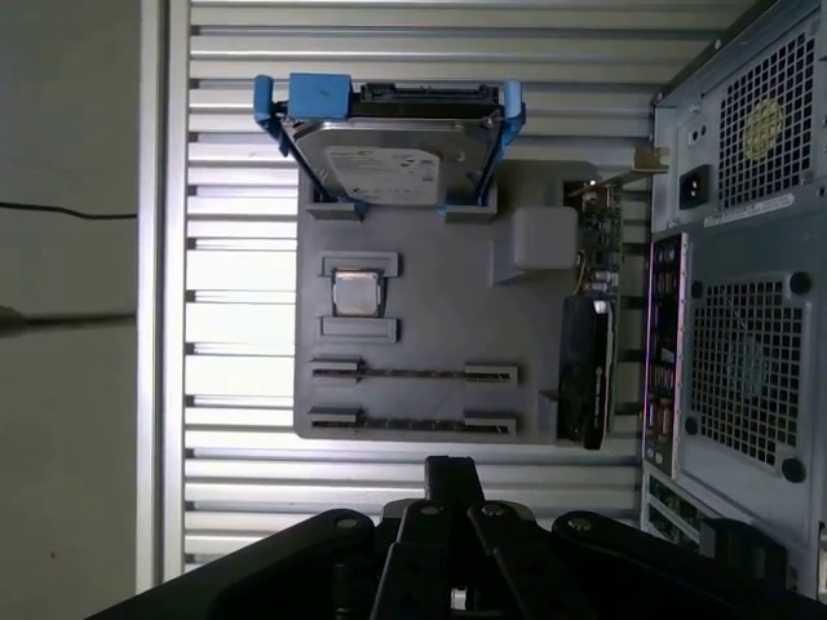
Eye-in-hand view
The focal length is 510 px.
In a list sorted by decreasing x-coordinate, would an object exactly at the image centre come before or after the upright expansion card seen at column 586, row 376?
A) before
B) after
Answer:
B) after
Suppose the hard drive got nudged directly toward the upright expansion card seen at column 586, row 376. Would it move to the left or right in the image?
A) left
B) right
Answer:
B) right
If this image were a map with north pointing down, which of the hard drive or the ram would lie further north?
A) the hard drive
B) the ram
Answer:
B) the ram
